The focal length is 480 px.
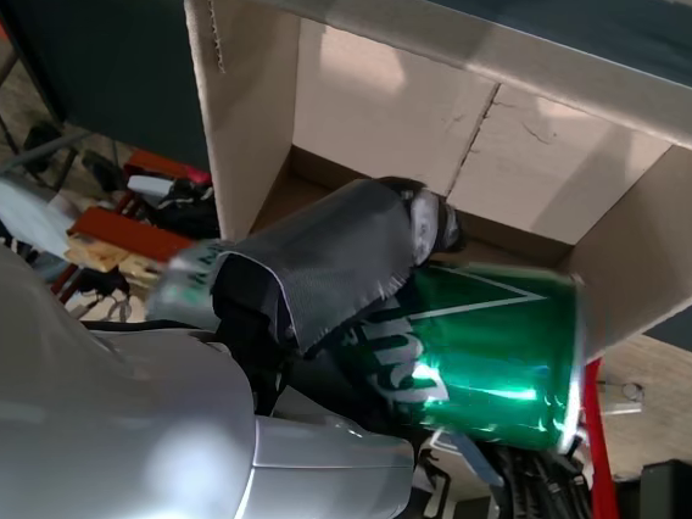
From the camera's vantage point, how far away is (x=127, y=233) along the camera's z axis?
1.171 m

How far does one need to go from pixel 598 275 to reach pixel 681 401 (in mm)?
1938

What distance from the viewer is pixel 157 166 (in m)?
1.305

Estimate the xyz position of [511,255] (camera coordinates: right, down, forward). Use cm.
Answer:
(12.3, -0.3, 35.2)

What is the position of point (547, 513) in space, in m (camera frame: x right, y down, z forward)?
(0.422, 0.532, 0.969)

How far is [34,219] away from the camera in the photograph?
1.346m

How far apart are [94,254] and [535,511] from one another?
1165 millimetres

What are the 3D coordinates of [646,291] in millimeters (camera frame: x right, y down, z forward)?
(146, 16, 228)

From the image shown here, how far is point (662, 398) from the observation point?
5.892 feet

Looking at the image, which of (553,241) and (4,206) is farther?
(4,206)

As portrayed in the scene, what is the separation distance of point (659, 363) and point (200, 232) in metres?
1.585

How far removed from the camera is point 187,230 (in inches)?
49.66

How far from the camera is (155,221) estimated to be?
4.310 ft

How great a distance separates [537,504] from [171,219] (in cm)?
111.0

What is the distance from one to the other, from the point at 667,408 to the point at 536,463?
121.6 centimetres

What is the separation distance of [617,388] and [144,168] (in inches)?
72.13

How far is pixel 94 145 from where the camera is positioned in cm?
169.7

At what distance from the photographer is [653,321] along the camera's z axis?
21.7cm

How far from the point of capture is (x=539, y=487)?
3.227ft
